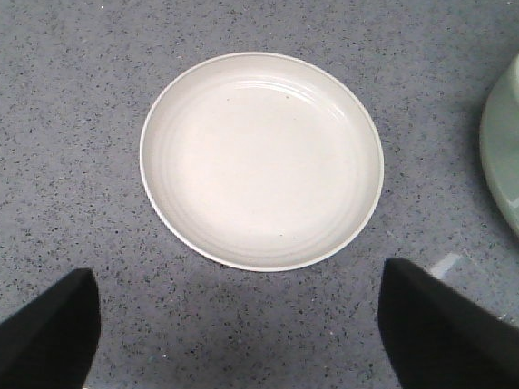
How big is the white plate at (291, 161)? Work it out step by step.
True size ≈ 19.3 cm
Endpoints: (140, 161), (382, 161)
Apparent size = 382 - 140 = 242 px
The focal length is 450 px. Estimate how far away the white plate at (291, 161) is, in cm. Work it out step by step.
Distance = focal length · true size / apparent size = 450 · 19.3 / 242 = 35.9 cm
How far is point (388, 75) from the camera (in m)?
0.436
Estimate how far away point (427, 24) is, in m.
0.468
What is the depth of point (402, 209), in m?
0.379
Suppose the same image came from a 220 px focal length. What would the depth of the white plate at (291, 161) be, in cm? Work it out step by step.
Distance = focal length · true size / apparent size = 220 · 19.3 / 242 = 17.5 cm
